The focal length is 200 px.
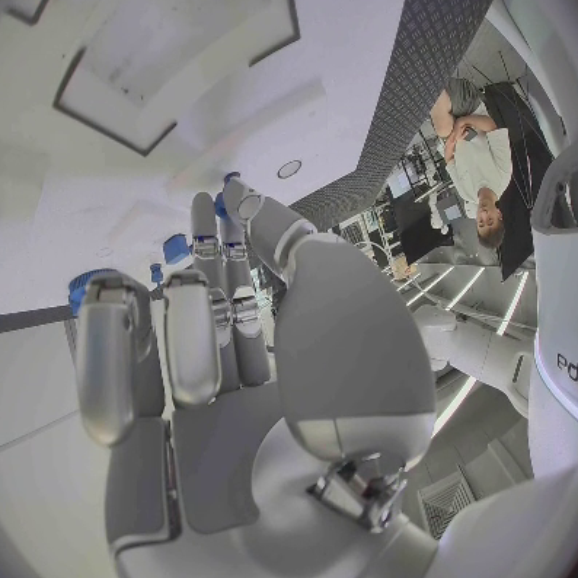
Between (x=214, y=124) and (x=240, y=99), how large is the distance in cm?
1.7

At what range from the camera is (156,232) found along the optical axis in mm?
139

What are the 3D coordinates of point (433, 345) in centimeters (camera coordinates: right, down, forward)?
(32.9, 10.9, 37.9)

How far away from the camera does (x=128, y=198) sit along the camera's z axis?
9.0 centimetres

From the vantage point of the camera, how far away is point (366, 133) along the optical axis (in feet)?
0.498

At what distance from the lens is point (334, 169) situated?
196mm

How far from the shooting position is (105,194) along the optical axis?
7.5 cm

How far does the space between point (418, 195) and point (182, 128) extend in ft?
8.724

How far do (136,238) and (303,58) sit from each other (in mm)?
159

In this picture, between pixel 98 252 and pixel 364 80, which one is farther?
pixel 98 252

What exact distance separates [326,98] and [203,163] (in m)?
0.080

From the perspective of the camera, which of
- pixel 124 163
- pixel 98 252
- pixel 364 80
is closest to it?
pixel 124 163

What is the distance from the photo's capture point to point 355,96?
3.90 inches

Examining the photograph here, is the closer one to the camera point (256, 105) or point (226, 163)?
point (256, 105)

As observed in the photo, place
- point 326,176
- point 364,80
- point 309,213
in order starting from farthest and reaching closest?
point 309,213 > point 326,176 > point 364,80

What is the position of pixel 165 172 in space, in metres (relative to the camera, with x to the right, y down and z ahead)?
(-0.070, -0.053, 0.090)

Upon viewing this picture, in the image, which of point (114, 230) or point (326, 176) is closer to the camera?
point (114, 230)

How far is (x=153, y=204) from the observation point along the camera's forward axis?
0.109m

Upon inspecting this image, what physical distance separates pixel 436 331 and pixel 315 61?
0.461m

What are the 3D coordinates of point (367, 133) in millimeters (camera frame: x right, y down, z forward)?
(76, -114, 152)

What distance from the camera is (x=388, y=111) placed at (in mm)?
134

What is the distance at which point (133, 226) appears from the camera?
0.378 feet
